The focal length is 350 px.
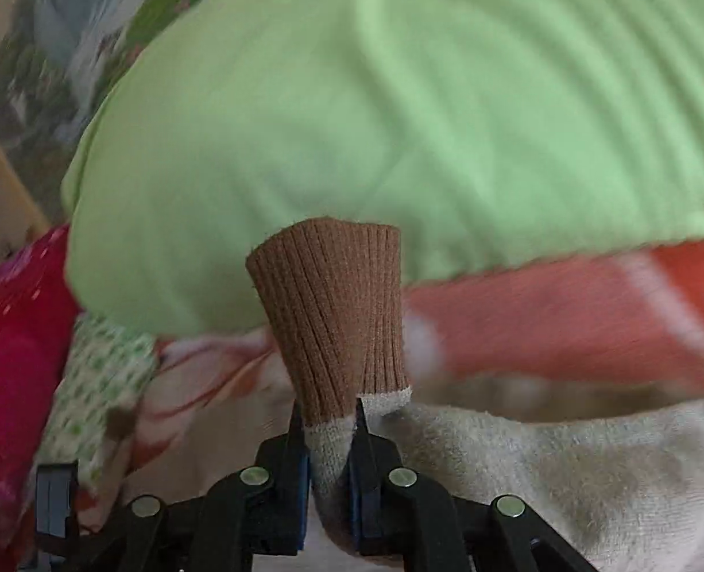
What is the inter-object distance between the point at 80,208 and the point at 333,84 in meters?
0.462

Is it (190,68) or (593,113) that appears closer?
(593,113)

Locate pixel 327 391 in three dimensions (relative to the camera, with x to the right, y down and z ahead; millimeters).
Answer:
(-6, 28, 90)

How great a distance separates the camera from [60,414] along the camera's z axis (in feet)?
1.570

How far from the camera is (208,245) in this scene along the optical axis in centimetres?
33.4

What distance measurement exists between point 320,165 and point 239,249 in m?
0.135

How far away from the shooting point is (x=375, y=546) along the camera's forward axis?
58mm

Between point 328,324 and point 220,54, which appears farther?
point 220,54

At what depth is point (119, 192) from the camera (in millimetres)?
337

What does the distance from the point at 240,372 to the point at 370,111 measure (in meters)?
0.357

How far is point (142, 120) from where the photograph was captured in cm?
28.4

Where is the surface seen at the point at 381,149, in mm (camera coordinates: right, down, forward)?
(20, -86, 211)

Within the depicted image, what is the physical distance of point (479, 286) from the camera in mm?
255

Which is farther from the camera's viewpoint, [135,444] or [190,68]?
[135,444]

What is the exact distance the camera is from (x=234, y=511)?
5.7 cm

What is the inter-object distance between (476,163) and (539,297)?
0.104 metres

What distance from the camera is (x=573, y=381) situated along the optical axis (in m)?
0.200

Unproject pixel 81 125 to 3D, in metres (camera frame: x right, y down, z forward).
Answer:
(-0.679, -0.440, 0.642)

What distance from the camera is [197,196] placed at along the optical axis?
0.292m

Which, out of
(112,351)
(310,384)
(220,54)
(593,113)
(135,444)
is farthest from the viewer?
(112,351)

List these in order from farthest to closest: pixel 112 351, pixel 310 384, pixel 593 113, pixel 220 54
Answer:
pixel 112 351, pixel 220 54, pixel 593 113, pixel 310 384

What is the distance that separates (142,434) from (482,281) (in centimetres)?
56.8

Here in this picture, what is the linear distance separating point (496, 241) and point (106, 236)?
18.28 inches
